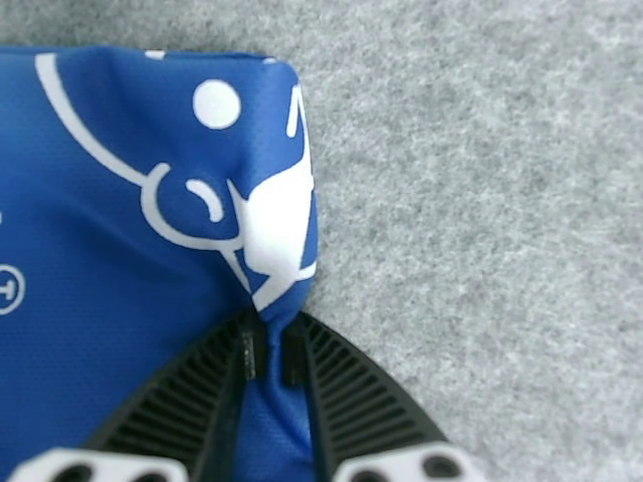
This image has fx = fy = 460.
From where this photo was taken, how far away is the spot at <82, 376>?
~127 millimeters
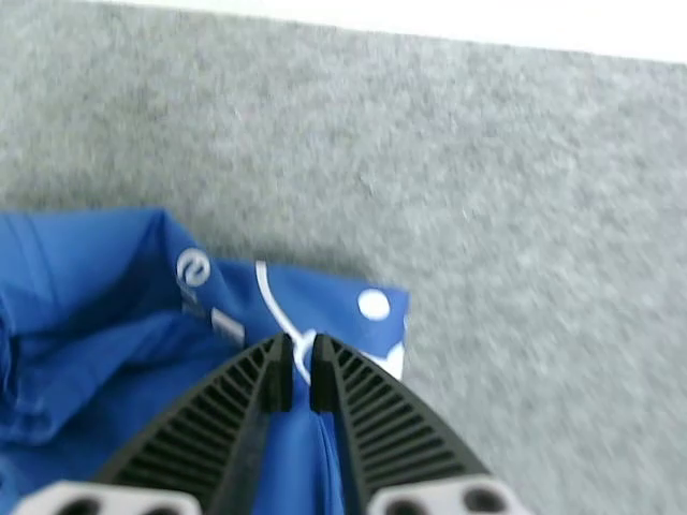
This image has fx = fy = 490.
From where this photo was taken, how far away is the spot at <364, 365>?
~110 millimeters
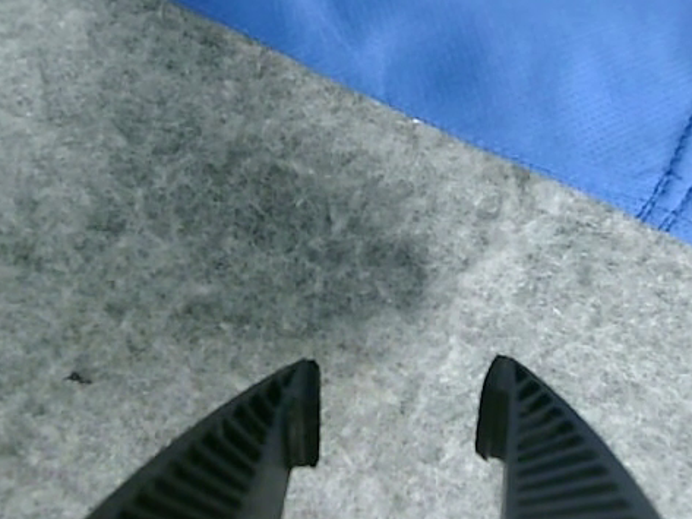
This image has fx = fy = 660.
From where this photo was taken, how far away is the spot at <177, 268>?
~158 millimeters
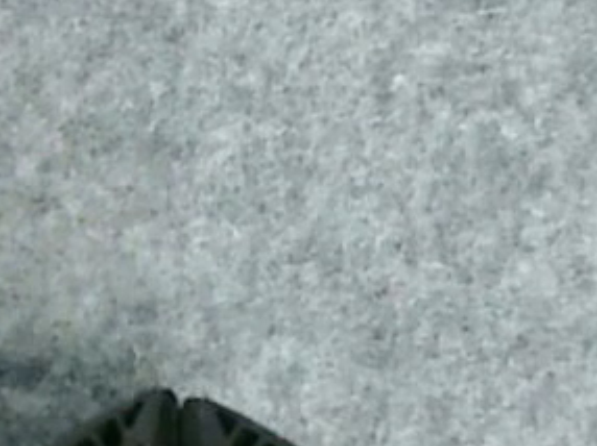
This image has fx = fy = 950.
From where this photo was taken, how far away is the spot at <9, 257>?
~145 millimeters
